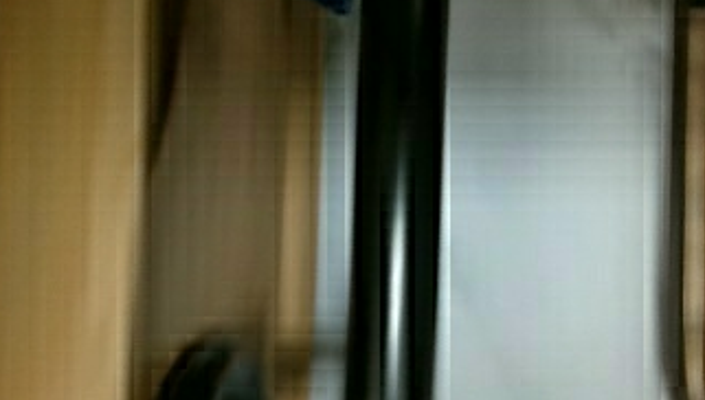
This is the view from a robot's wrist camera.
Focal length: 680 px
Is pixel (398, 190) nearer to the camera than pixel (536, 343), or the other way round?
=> Pixel (398, 190).
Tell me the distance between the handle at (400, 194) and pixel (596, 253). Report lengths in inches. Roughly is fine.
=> ~4 in.
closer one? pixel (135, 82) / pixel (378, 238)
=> Pixel (135, 82).
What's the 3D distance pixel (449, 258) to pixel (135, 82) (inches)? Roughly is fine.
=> ~6 in.
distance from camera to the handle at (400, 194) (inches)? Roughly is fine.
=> ~6 in.
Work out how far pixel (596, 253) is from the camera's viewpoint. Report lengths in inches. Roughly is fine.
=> ~9 in.
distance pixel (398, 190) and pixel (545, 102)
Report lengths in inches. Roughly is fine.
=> ~4 in.
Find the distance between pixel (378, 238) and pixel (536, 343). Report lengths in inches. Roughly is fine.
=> ~4 in.
